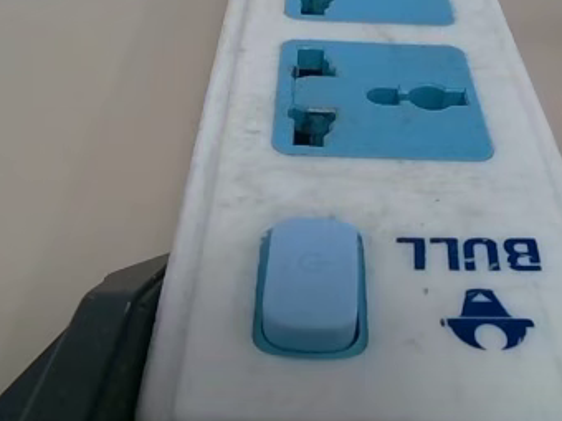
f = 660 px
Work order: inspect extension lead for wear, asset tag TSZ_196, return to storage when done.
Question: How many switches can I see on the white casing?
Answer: Just one.

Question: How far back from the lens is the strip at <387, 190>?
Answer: approx. 8.7 cm

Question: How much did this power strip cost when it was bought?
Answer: The photo can't tell me that.

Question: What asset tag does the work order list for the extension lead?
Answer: TSZ_196

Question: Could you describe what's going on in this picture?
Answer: A white power strip with pale blue parts lies on a plain beige surface, seen close up. Its switch sits near a dark blue logo that appears upside down, with sockets farther along the casing. A dark object, probably part of the gripper, pokes in at the lower left.

